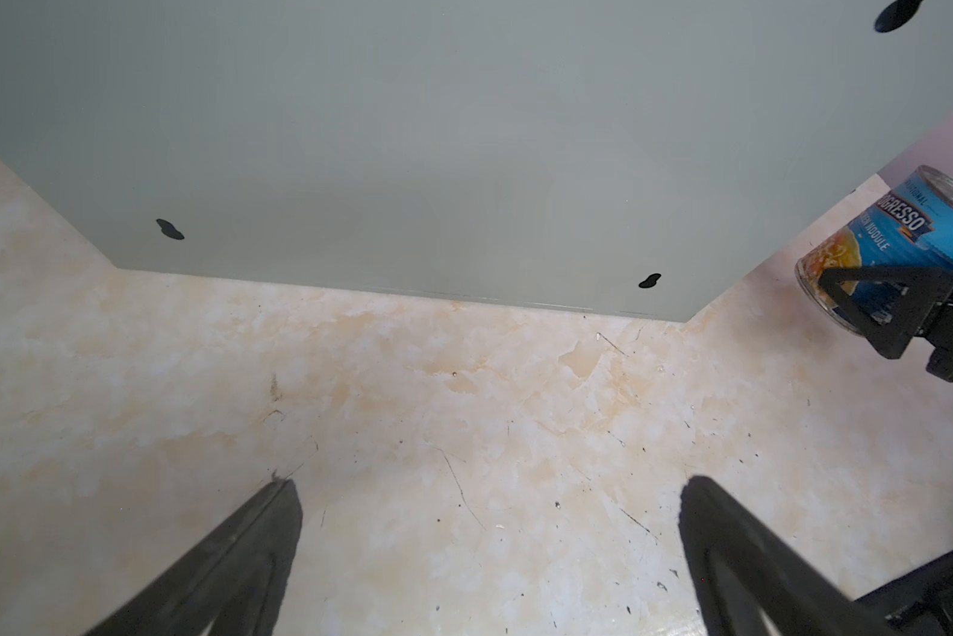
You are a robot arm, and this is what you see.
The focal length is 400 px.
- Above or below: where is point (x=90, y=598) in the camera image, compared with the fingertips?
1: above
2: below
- 2
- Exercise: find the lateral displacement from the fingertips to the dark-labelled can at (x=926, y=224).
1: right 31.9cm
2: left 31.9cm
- 1
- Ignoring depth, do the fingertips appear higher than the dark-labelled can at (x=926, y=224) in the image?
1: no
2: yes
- 1
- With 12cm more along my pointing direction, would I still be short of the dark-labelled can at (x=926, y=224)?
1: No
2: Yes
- 2
